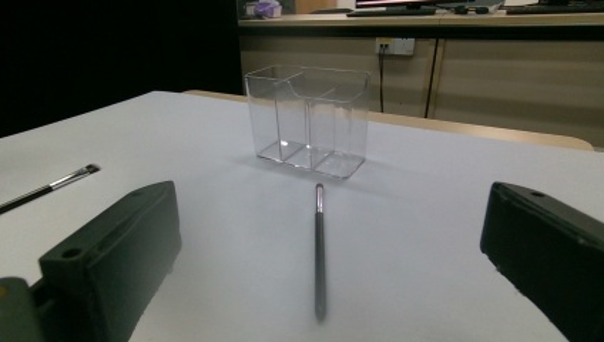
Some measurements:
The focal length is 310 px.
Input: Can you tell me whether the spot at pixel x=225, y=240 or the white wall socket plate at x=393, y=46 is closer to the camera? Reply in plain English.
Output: Of the two, the spot at pixel x=225, y=240 and the white wall socket plate at x=393, y=46, the one nearest the camera is the spot at pixel x=225, y=240.
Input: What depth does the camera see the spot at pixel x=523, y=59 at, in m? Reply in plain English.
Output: The camera sees the spot at pixel x=523, y=59 at a depth of 1.22 meters.
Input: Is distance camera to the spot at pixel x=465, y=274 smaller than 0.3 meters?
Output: yes
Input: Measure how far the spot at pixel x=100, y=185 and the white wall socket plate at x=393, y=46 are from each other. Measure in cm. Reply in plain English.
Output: The real-world distance between the spot at pixel x=100, y=185 and the white wall socket plate at x=393, y=46 is approximately 138 centimeters.
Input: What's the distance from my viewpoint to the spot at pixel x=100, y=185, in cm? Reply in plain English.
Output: The distance between the lens and the spot at pixel x=100, y=185 is 34 centimeters.
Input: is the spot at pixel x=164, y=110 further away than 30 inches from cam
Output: no
